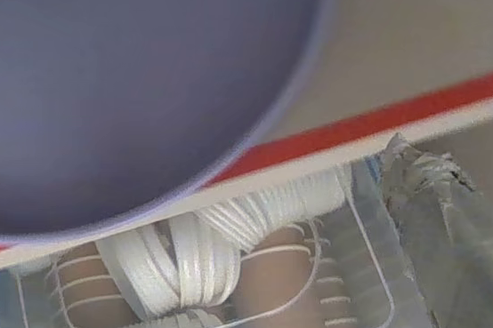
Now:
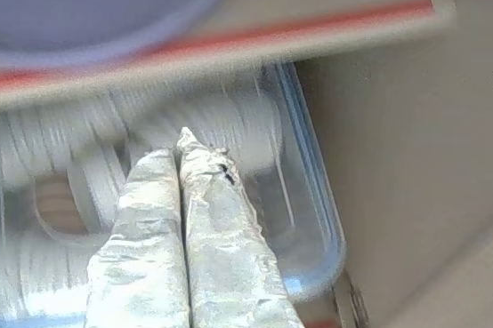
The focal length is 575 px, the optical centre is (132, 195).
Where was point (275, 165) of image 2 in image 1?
[347, 204]
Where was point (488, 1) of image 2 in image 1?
out of view
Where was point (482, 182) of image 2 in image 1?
out of view
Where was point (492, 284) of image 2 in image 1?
out of view
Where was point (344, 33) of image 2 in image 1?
out of view
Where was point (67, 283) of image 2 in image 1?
out of view
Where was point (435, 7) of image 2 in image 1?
out of view
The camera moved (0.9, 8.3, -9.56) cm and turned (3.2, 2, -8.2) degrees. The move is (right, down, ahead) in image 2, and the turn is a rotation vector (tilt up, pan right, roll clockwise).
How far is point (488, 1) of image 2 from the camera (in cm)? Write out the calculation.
Match in image 1: out of view, so can't triangulate
Estimated depth ≈ 25.2 cm
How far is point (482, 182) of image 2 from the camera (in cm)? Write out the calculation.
Match in image 1: out of view, so can't triangulate
Estimated depth ≈ 28.4 cm
